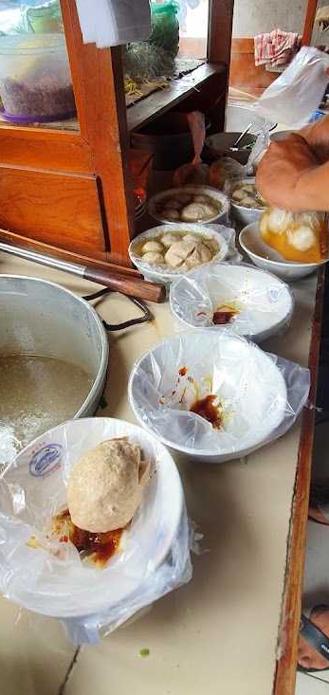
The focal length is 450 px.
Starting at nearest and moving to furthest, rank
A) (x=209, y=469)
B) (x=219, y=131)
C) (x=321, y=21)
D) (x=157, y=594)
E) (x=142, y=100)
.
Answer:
(x=157, y=594) < (x=209, y=469) < (x=142, y=100) < (x=219, y=131) < (x=321, y=21)

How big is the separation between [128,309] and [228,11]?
119 centimetres

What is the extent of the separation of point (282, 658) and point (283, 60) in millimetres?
4007

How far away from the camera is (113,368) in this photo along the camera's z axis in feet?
2.89

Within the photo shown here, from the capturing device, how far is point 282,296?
0.92 m

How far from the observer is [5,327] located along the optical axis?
1.14m

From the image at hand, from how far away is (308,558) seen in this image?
1420 millimetres

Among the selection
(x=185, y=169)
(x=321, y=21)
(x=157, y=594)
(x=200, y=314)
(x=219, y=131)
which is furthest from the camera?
(x=321, y=21)

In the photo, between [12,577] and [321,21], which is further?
[321,21]

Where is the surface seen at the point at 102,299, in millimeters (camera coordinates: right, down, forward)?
(-142, -114, 1047)

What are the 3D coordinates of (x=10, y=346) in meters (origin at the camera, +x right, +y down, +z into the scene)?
(-0.39, -0.01, 1.18)

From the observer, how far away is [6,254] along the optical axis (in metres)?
1.20

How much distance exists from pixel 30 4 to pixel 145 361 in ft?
2.53

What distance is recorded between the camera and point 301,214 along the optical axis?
0.96m

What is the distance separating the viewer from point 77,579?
1.74 feet

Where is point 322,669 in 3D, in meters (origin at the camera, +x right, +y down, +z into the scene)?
(0.41, 0.82, 1.21)

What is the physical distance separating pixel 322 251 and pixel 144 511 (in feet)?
2.37

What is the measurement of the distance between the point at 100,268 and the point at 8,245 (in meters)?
0.28

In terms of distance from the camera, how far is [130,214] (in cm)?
102

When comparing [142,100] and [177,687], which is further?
[142,100]

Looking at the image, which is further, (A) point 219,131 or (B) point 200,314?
(A) point 219,131

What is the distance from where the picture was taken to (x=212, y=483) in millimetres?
695

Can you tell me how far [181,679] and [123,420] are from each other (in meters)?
0.33
